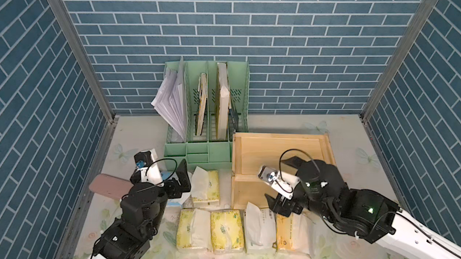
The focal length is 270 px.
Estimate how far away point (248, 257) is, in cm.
84.1
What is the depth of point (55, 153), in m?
0.887
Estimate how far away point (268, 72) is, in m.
1.095
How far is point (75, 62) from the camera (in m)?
1.012
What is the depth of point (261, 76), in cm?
111.5
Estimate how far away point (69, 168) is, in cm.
96.1
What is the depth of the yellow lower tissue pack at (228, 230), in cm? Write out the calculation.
True span ≈ 10.3 cm
Endpoints: (211, 230), (244, 230)
Apparent span = 244 − 211 = 33 px
Distance from the camera = focal length × true span / apparent span = 270 × 10.3 / 33 = 84.3 cm
